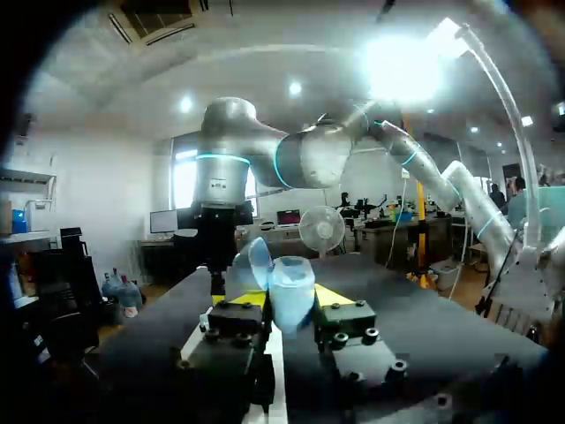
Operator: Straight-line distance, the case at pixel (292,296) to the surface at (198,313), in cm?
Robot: Approx. 35.4 centimeters.
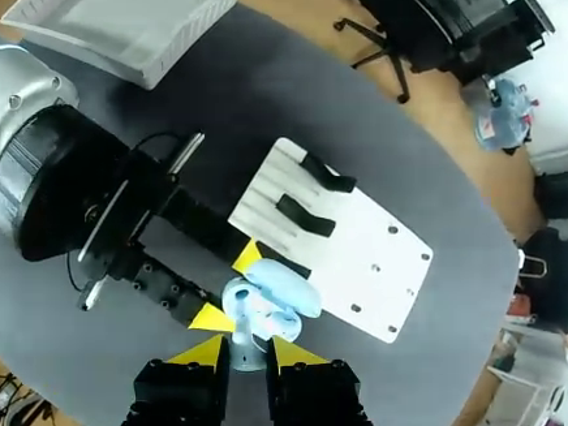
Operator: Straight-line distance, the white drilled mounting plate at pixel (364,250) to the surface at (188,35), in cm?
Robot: Approx. 36.5 centimeters.
